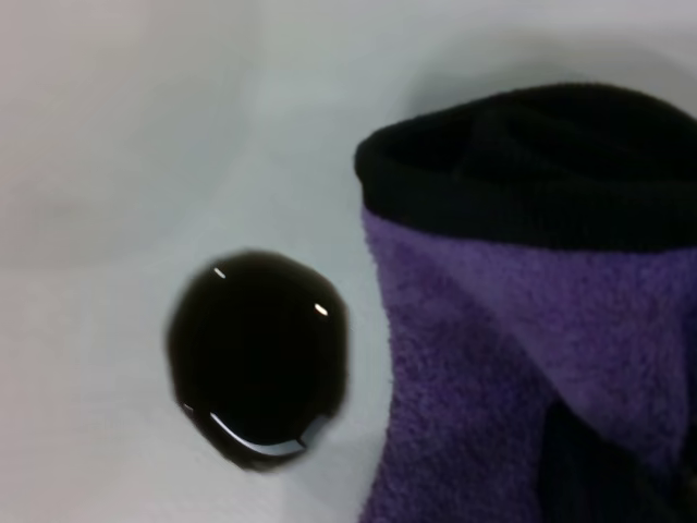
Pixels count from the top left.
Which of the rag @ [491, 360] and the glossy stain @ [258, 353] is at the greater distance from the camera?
My answer is the glossy stain.
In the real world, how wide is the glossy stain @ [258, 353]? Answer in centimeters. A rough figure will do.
Roughly 4 centimeters.
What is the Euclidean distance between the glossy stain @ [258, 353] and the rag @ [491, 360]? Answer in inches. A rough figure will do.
2 inches or so.
